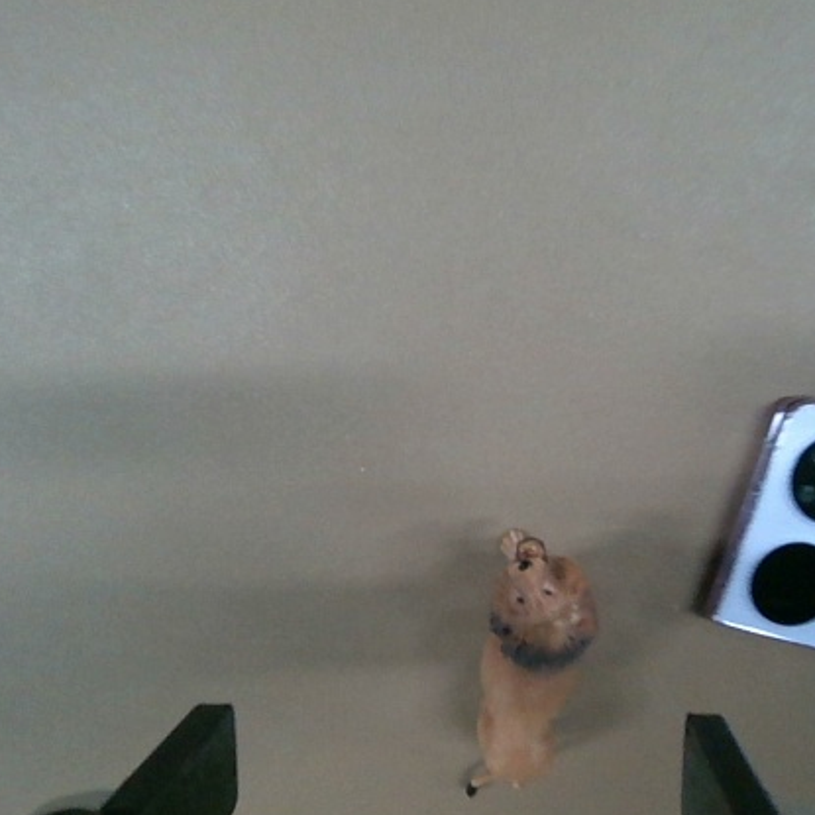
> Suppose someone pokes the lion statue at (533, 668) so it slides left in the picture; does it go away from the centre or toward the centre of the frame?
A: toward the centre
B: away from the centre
A
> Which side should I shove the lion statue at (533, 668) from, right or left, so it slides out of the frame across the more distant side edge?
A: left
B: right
B
